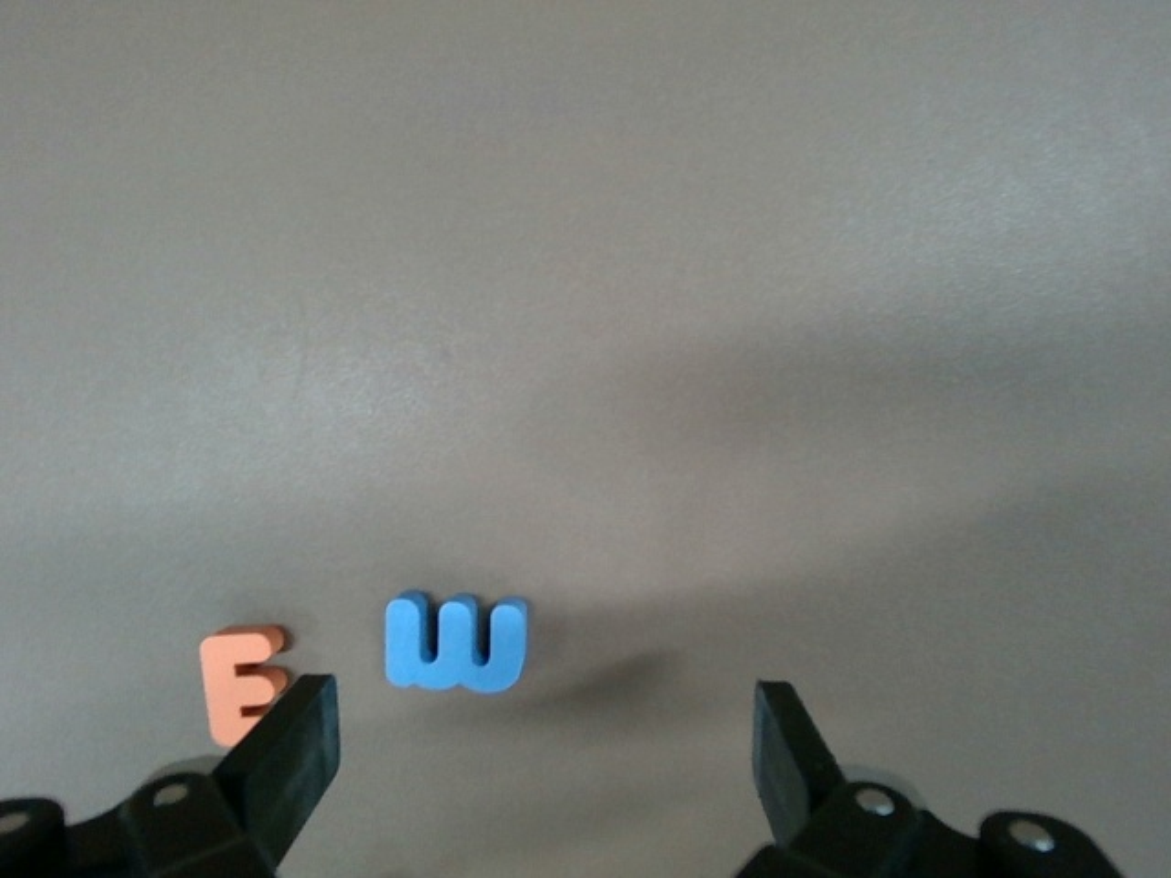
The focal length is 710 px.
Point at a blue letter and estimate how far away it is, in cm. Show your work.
Pixel: (454, 641)
Opposite edges: (385, 639), (528, 647)
Apparent size = √((528 − 385)² + (647 − 639)²) = 143 px
Real size ≈ 3.8 cm
Depth = focal length × real size ÷ apparent size = 710 × 3.8 ÷ 143 = 18.9 cm
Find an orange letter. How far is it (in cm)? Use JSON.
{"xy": [244, 683], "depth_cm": 19.2}
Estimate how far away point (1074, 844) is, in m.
0.093
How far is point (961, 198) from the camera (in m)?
0.176
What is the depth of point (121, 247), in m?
0.191
